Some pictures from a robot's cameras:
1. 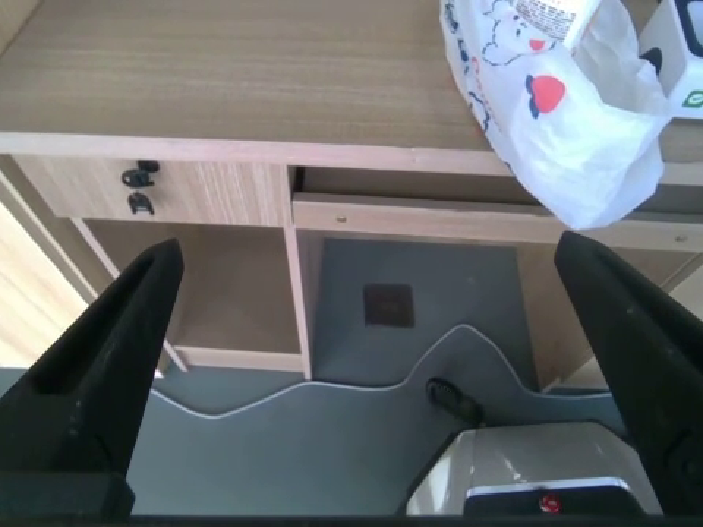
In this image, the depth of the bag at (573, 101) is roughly 34.0 cm.
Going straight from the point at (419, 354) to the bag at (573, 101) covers 78.8 cm.
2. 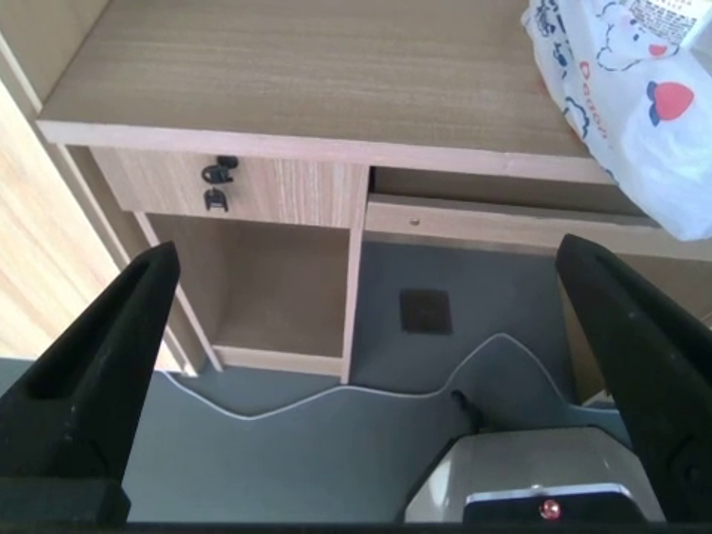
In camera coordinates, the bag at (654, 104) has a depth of 36.1 cm.
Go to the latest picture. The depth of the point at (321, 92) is 47.4 cm.
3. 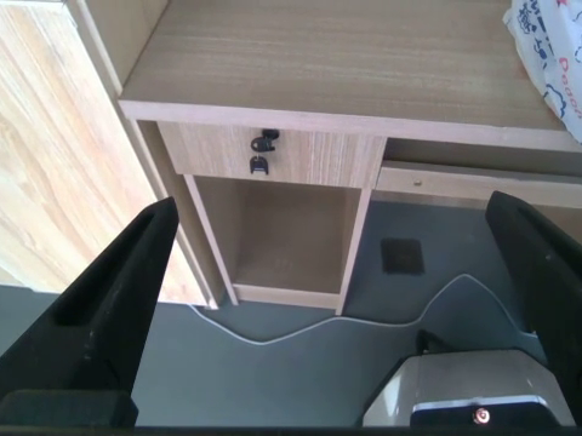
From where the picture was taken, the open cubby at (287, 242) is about 100.8 cm away.
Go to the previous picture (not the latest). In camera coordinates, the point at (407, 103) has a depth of 47.4 cm.
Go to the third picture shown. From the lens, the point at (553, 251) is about 10.4 cm away.
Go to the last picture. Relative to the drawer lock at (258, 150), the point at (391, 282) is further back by 57.9 cm.
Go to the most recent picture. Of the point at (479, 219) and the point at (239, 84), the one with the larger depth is the point at (479, 219).
